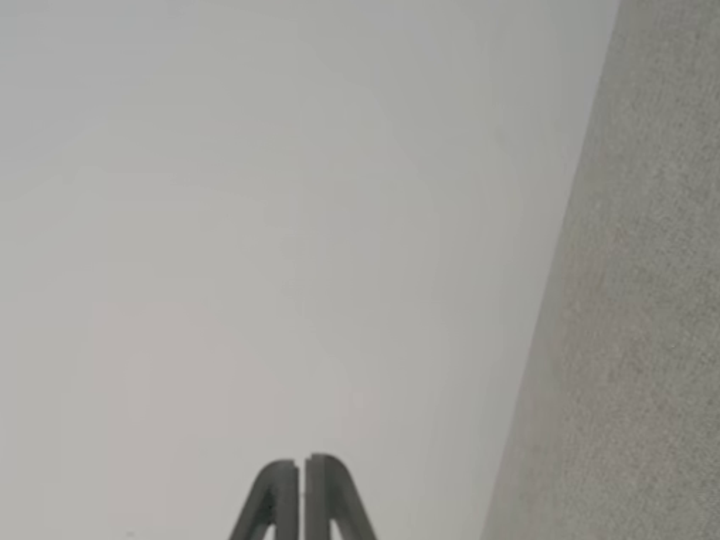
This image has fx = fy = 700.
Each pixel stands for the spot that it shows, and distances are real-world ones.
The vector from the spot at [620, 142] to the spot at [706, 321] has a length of 11.3 cm.
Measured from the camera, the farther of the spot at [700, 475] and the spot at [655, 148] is the spot at [655, 148].
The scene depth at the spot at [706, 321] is 24.3 cm.
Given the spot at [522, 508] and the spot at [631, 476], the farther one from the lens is the spot at [522, 508].
